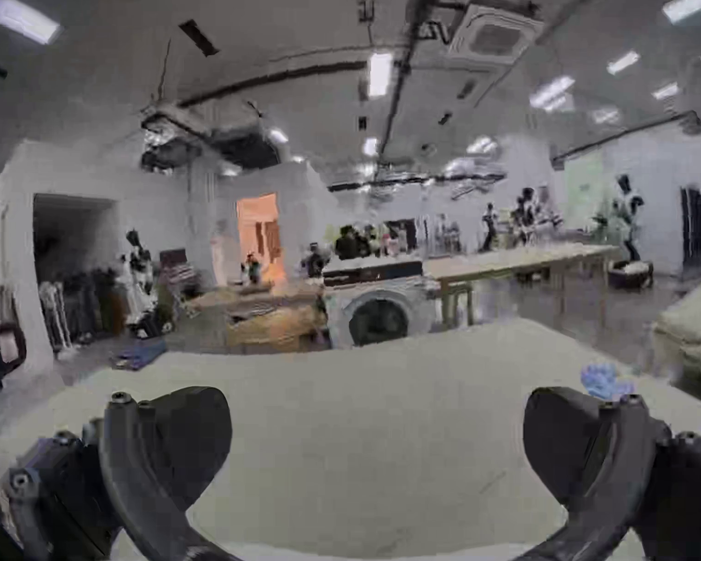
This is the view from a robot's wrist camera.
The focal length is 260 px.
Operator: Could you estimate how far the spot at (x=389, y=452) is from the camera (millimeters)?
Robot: Roughly 460 millimeters.
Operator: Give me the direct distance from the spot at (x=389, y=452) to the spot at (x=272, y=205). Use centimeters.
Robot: Around 644.1 centimeters.
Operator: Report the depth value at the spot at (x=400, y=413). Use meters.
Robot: That's 0.588 meters.
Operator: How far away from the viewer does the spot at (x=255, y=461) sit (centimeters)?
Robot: 45.1 centimeters from the camera.
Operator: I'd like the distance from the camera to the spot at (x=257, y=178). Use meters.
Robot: Roughly 5.987 meters from the viewpoint.
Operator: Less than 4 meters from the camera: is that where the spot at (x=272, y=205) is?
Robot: nope
